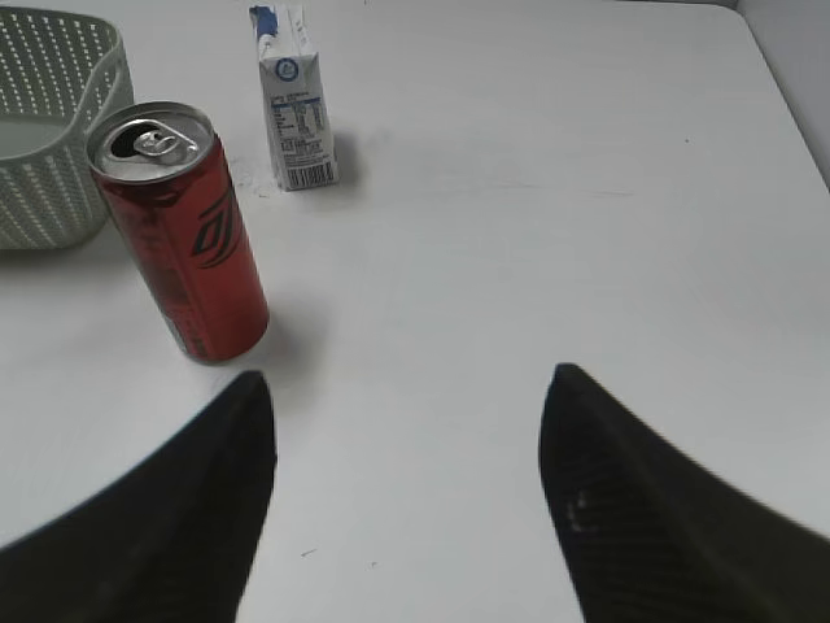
jaw tip to the cola at (196, 248) distance:
203 millimetres.
